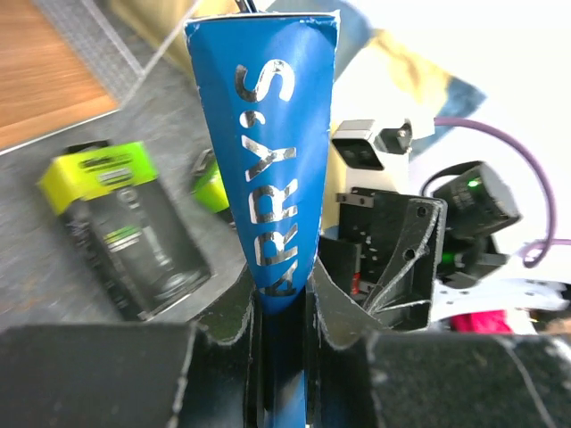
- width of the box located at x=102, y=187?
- Edge to edge, the box located at x=102, y=187 spans 105 mm.
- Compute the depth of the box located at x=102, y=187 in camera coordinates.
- The distance from the camera to the box located at x=102, y=187 is 355 mm.
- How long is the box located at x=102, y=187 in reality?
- A ruler laid along the box located at x=102, y=187 would read about 197 mm.
